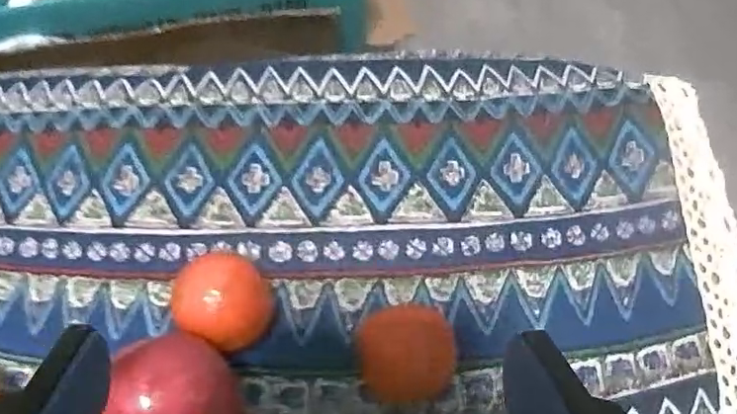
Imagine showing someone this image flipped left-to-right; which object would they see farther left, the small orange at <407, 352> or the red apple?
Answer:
The small orange
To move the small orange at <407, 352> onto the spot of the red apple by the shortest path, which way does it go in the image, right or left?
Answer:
Left
